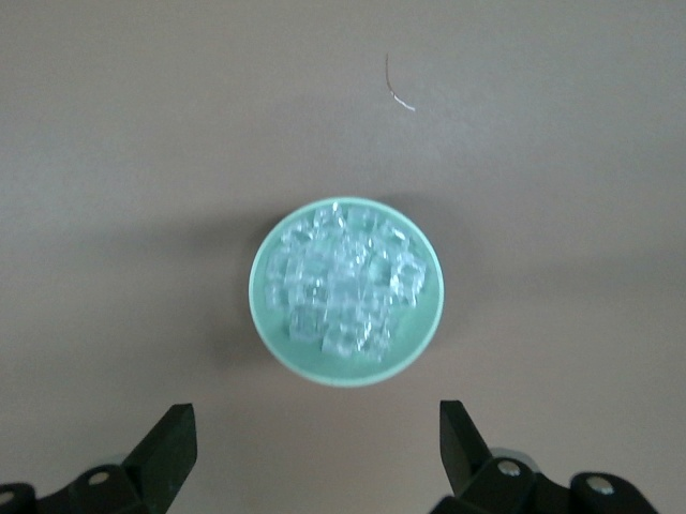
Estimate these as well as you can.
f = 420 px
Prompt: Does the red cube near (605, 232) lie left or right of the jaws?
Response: red cube not found

